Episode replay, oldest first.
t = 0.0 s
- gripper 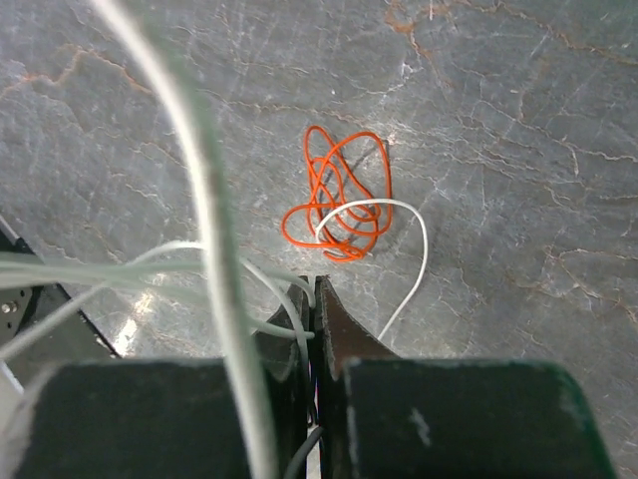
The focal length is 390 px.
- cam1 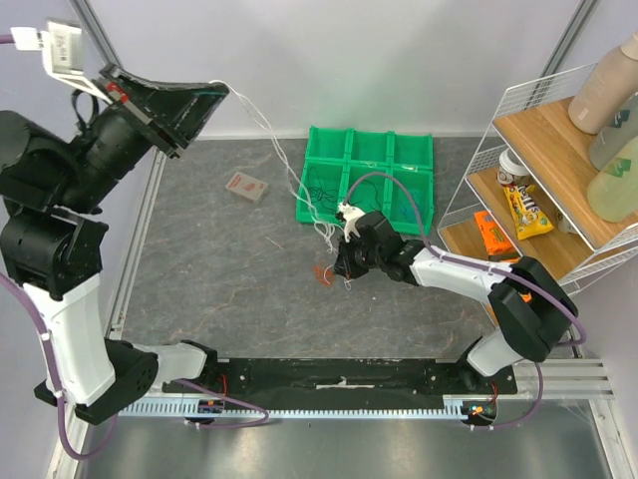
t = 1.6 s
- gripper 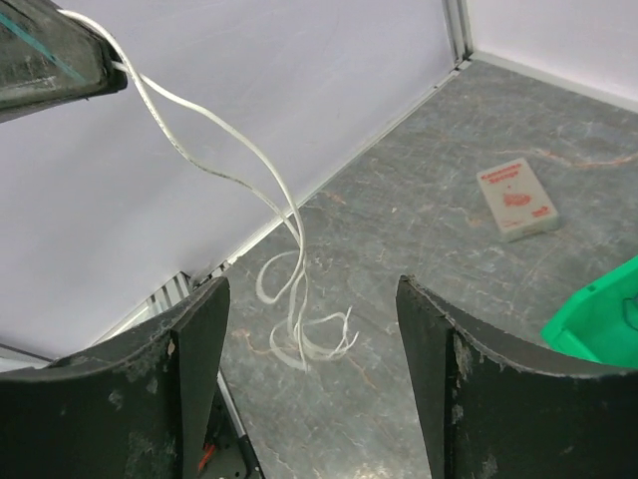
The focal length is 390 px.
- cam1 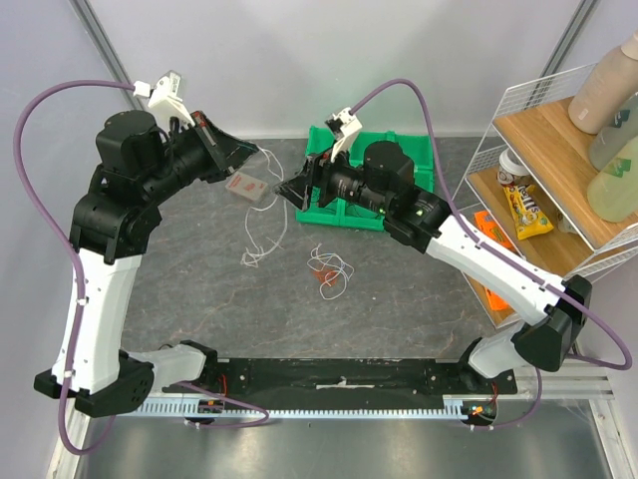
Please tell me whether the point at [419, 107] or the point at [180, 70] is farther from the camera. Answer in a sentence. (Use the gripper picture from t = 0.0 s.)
The point at [180, 70] is deeper.
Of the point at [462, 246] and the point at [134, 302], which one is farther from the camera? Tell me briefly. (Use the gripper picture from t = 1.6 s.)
Farther: the point at [134, 302]
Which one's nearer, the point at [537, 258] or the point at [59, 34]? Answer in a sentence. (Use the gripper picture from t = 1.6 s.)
It looks like the point at [59, 34] is nearer.
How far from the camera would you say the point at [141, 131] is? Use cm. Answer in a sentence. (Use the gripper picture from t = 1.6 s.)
It's about 59.1 centimetres away.
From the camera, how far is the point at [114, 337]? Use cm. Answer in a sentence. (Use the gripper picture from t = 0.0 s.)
It's about 30.3 centimetres away.
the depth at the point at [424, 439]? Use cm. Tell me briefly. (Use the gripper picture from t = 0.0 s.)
Somewhere near 3.0 centimetres.
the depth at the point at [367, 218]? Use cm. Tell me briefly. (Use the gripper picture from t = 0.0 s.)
Estimated at 20.6 centimetres.
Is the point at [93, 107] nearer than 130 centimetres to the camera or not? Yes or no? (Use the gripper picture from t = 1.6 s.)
yes
